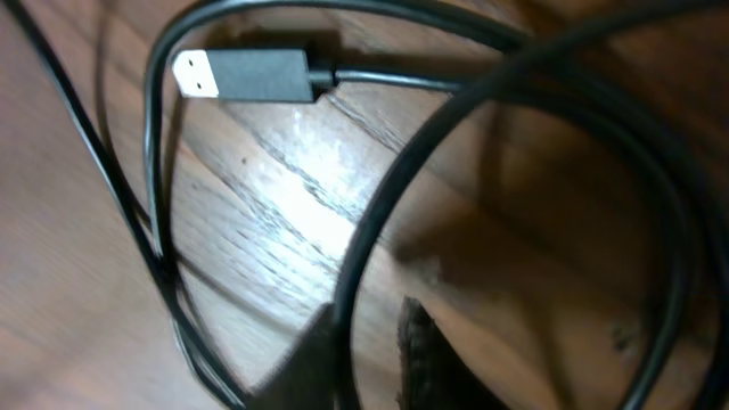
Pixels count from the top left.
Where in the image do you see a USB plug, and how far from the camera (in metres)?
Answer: <246, 78>, 0.092 meters
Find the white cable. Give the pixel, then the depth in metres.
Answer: The camera can't see the white cable from here.
